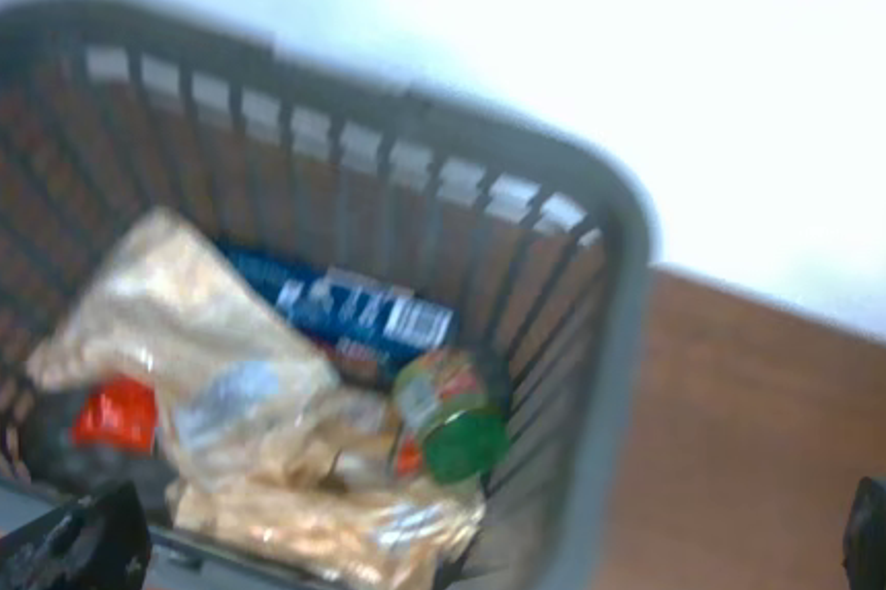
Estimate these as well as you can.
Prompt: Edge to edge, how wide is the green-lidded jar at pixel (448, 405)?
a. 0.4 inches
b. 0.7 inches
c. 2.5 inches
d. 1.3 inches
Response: c. 2.5 inches

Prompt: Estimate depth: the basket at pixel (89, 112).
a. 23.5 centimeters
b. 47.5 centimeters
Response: b. 47.5 centimeters

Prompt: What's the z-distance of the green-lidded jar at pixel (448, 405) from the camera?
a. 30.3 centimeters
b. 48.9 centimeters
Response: b. 48.9 centimeters

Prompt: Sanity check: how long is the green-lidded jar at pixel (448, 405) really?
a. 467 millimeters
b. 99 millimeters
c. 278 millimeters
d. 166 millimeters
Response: b. 99 millimeters

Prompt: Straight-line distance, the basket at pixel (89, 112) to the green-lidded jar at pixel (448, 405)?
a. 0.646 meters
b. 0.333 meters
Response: b. 0.333 meters

